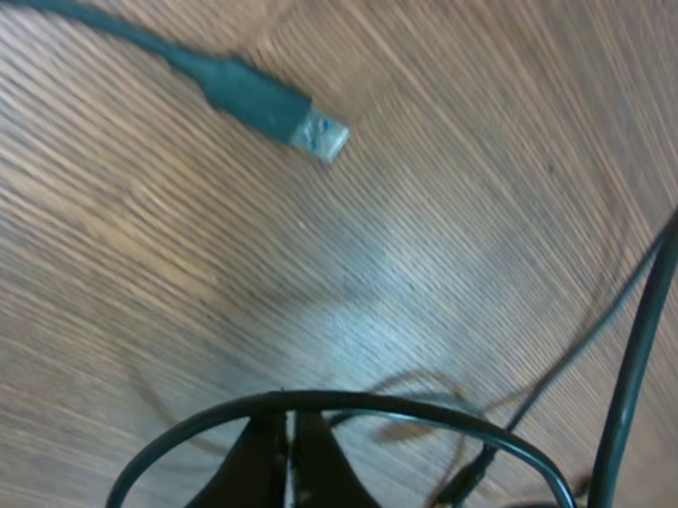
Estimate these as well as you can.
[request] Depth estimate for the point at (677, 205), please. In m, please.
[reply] Around 0.226 metres.
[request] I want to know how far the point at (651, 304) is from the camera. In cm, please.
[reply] Around 24.7 centimetres.
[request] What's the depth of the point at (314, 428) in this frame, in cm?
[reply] Around 7.6 centimetres.
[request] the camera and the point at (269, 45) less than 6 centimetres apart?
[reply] No.
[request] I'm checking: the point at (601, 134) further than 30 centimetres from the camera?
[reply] No.
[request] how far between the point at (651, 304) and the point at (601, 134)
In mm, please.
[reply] Around 109 millimetres.
